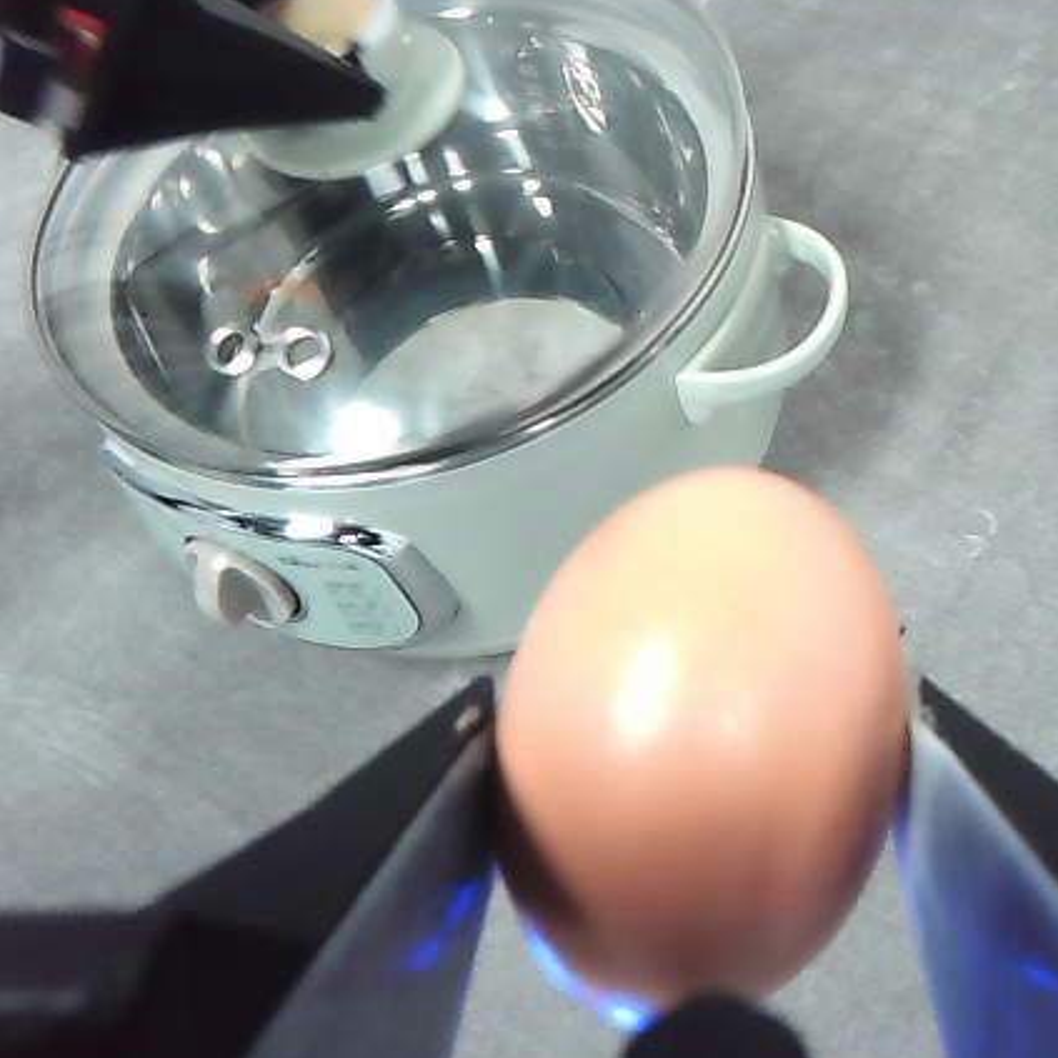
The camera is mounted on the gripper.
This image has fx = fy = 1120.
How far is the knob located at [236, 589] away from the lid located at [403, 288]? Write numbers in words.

eighteen centimetres

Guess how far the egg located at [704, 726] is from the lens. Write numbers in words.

ten centimetres

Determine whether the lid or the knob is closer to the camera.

the knob

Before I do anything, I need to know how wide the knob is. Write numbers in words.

three centimetres

